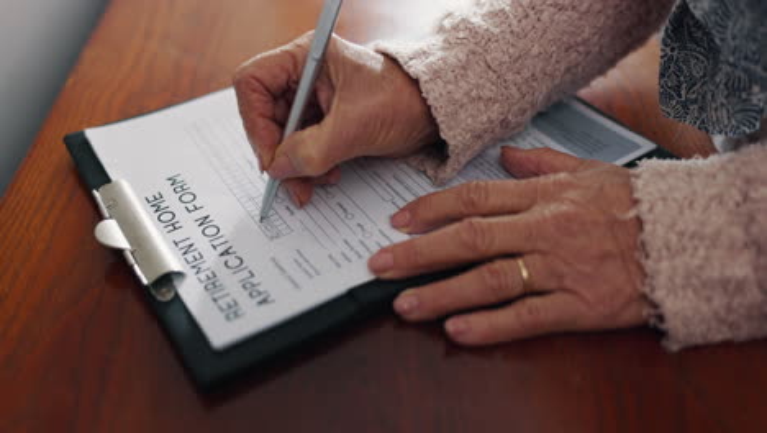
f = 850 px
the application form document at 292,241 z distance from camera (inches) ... 19
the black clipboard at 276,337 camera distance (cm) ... 44
